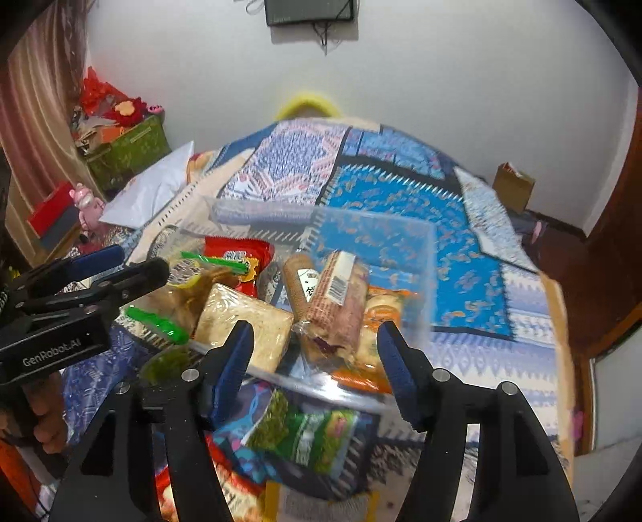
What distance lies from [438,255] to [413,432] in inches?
7.61

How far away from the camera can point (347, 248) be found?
0.924 feet

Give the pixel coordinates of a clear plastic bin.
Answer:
(417, 257)

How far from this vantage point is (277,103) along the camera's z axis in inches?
42.84

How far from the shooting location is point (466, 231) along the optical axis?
0.293 metres

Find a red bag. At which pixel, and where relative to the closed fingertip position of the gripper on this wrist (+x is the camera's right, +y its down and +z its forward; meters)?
[236, 257], offset (-0.081, -0.046, 0.121)

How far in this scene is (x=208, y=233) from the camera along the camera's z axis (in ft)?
1.150

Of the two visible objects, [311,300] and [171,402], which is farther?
[311,300]

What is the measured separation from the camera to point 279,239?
1.013ft

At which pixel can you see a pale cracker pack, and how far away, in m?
[267,330], 0.187 m

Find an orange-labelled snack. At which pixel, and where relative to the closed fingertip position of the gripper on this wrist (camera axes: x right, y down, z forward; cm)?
(385, 313), offset (5.9, 0.3, 7.0)

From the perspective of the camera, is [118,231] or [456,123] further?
[456,123]

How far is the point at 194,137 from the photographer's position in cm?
130.7

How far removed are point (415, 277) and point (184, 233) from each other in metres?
0.330

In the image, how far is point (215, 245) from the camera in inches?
10.34

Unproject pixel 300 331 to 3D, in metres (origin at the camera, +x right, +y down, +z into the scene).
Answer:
(-0.009, 0.044, 0.164)

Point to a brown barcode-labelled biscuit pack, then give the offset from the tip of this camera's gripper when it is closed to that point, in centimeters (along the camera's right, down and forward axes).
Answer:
[341, 305], offset (2.0, -0.7, 5.6)

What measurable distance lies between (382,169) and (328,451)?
1.280 feet

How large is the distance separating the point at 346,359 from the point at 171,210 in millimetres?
389

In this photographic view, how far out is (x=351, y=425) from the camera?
15.8 cm

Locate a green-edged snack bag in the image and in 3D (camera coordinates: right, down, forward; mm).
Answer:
(200,281), at (-94, 12, 191)

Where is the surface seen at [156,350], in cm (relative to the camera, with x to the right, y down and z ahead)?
(-17.8, 9.6, 22.9)

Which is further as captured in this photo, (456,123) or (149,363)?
(456,123)
